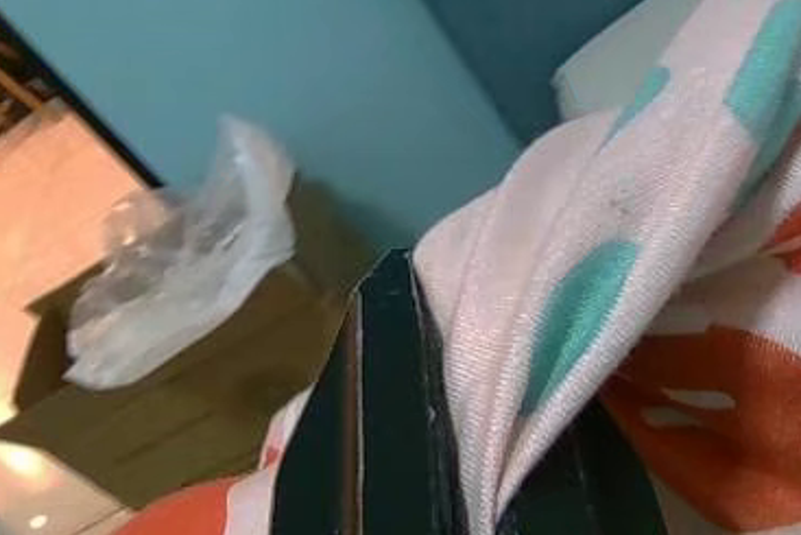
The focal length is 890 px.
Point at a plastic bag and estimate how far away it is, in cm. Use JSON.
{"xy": [188, 260], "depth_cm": 97.1}
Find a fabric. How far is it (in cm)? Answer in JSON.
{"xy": [788, 258], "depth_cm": 8.4}
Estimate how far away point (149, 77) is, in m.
0.969
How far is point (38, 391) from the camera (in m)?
1.092
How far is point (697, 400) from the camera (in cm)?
9.3
